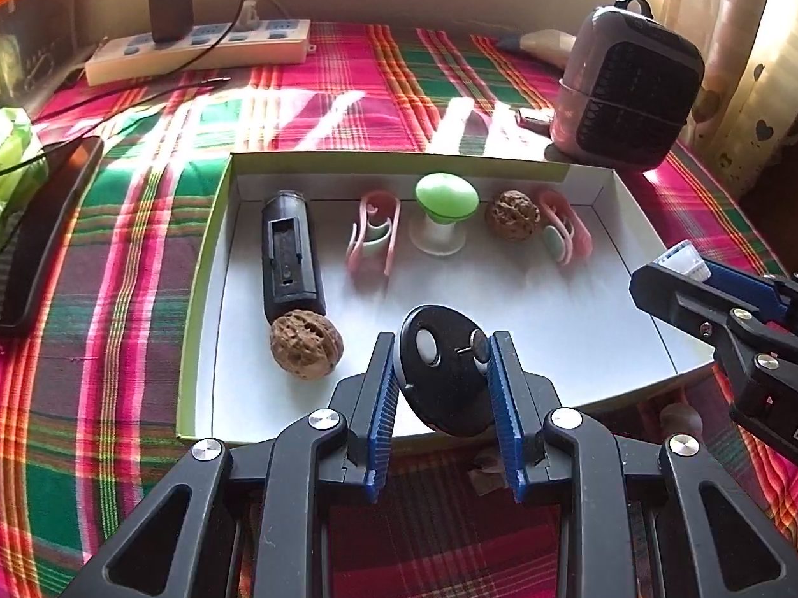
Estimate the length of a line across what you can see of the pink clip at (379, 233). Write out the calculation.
True span ≈ 2.2 cm
Opposite edges: (352, 229), (395, 236)
Apparent span = √((395 - 352)² + (236 - 229)²) = 44 px
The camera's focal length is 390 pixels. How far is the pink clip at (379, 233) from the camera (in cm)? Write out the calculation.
Depth = focal length × true span / apparent span = 390 × 2.2 / 44 = 19.5 cm
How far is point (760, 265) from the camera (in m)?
0.288
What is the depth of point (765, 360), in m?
0.072
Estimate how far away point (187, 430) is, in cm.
9.7
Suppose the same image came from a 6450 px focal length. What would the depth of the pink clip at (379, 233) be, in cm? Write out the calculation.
Depth = focal length × true span / apparent span = 6450 × 2.2 / 44 = 322.5 cm
